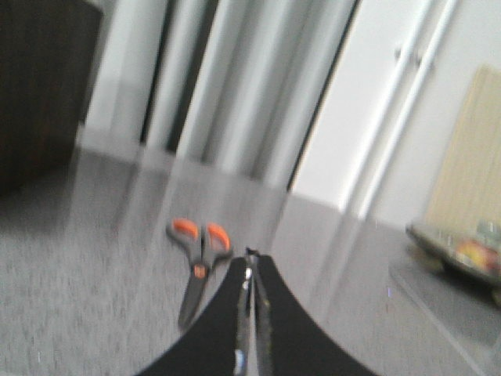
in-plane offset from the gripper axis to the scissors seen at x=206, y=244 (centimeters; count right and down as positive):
[-4.9, 14.6]
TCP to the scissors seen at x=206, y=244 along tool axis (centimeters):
27.5
